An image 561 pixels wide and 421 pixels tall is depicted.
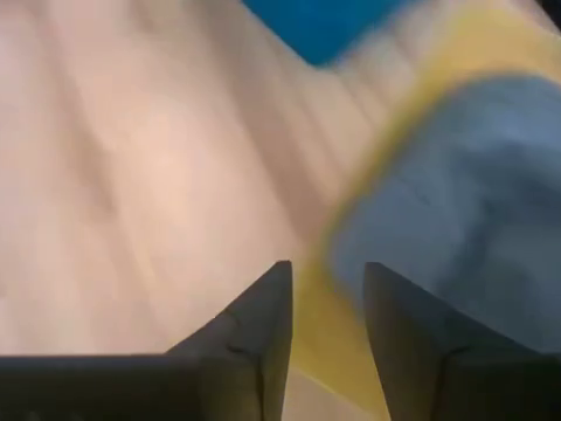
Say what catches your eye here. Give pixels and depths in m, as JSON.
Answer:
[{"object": "hat", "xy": [499, 211], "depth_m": 0.183}]

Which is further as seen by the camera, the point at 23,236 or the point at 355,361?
the point at 23,236

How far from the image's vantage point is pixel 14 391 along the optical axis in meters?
0.036

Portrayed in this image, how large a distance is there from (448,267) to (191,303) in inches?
6.64

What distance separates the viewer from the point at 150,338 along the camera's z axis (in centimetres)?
25.6

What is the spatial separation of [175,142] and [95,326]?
143 mm

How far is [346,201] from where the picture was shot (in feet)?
0.904

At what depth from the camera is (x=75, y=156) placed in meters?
0.295

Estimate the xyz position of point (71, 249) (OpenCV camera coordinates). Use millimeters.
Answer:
(-148, 28, 275)

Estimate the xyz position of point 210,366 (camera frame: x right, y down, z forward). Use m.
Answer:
(-0.006, 0.014, 0.035)

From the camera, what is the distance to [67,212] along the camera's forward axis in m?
0.283

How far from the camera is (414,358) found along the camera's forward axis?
7.3 cm

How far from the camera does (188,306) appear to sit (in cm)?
26.0

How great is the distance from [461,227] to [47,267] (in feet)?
0.885

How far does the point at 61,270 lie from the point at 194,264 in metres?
0.094

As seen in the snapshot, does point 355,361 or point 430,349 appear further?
point 355,361

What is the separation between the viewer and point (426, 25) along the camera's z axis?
314 millimetres

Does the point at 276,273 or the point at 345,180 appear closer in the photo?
the point at 276,273
